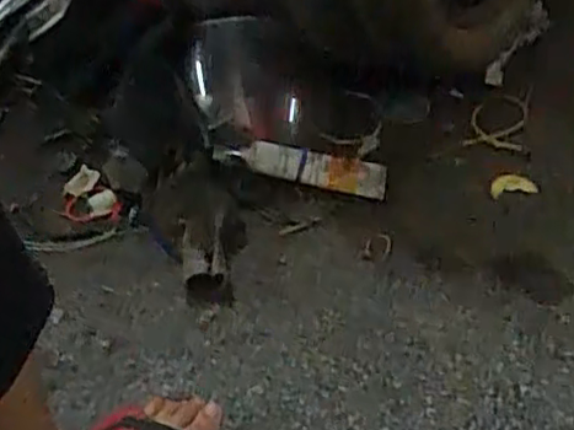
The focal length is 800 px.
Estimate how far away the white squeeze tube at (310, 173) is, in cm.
92.2
